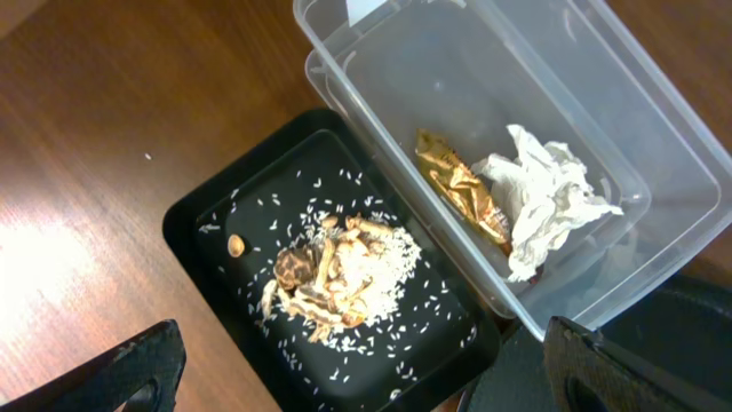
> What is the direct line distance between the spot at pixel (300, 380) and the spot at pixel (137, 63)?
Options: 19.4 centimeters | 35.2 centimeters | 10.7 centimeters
35.2 centimeters
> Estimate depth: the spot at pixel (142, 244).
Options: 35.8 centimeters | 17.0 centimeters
35.8 centimeters
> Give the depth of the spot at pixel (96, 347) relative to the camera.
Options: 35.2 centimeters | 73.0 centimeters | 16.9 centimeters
35.2 centimeters
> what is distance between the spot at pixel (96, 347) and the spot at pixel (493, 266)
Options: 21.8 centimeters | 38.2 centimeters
38.2 centimeters
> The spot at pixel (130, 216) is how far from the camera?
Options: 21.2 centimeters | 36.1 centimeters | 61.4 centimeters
36.1 centimeters
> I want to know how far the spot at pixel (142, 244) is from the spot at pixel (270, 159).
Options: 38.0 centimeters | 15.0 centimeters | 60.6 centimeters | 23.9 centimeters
15.0 centimeters
